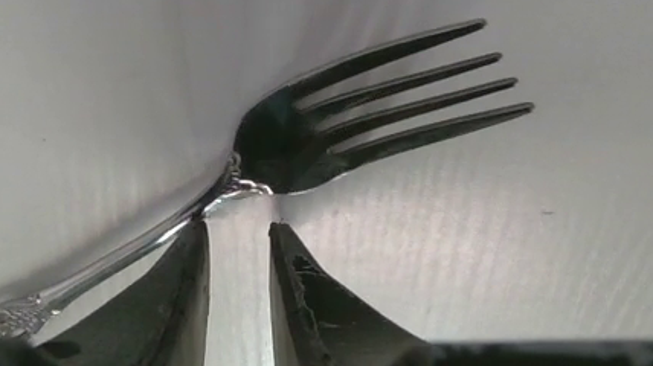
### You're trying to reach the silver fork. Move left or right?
right

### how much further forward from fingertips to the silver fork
11 mm

